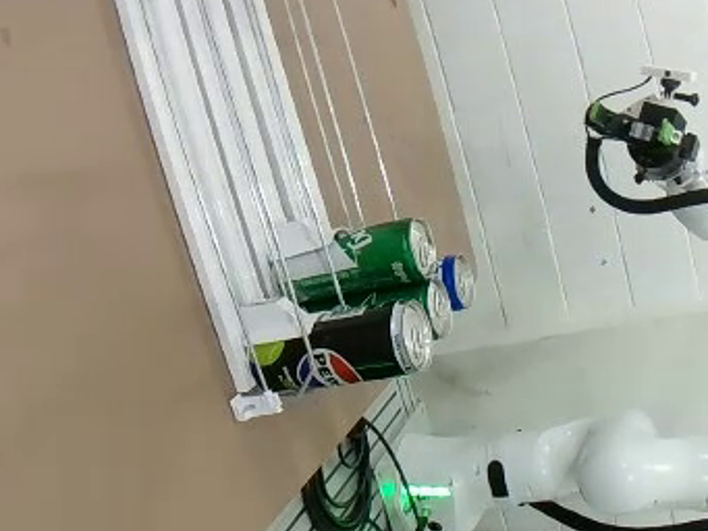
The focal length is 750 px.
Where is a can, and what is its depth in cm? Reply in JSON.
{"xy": [372, 345], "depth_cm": 52.9}
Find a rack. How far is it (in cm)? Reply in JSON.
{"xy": [194, 5], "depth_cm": 55.6}
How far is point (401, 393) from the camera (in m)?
1.214
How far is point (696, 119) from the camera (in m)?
1.779
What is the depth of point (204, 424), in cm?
53.7
